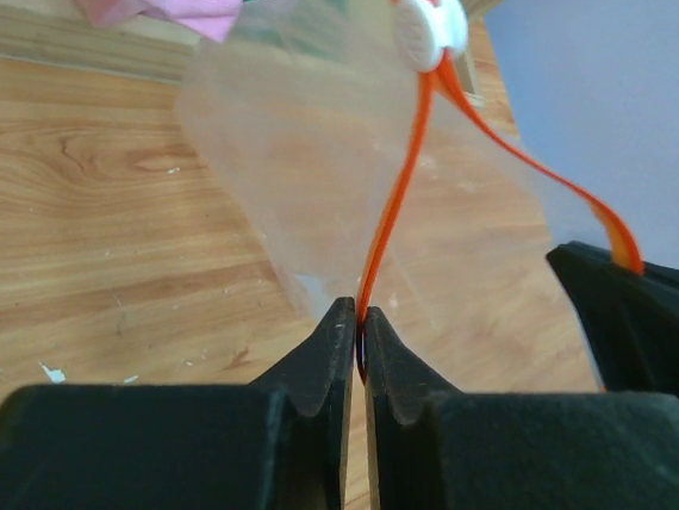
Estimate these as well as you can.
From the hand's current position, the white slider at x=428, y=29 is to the right.
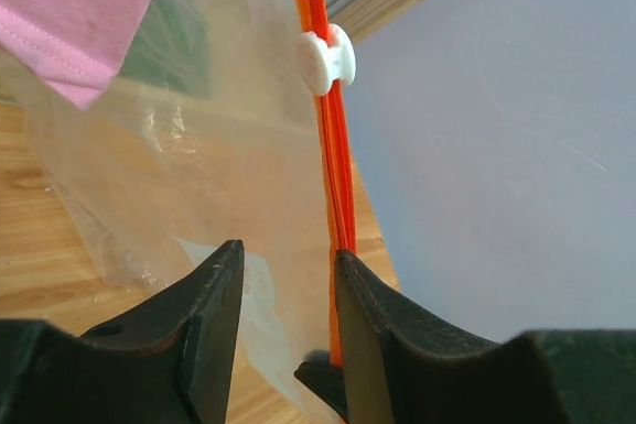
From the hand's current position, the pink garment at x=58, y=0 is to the left.
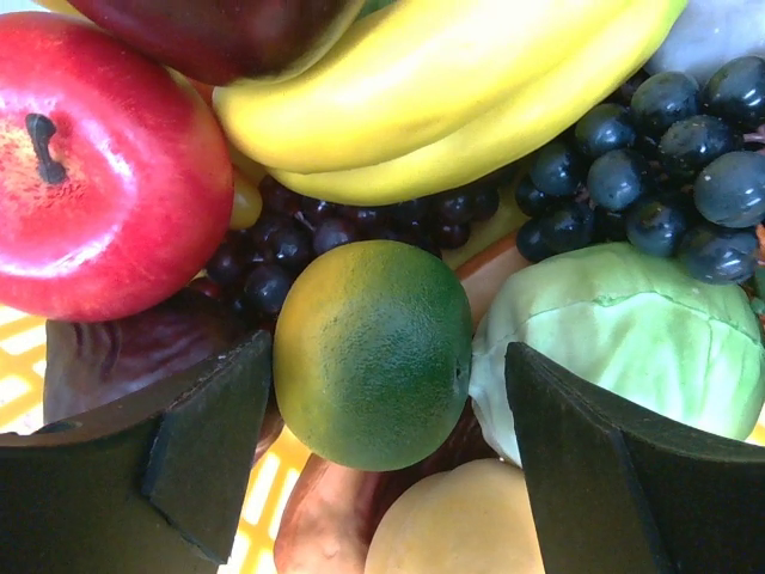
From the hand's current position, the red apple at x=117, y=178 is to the left.
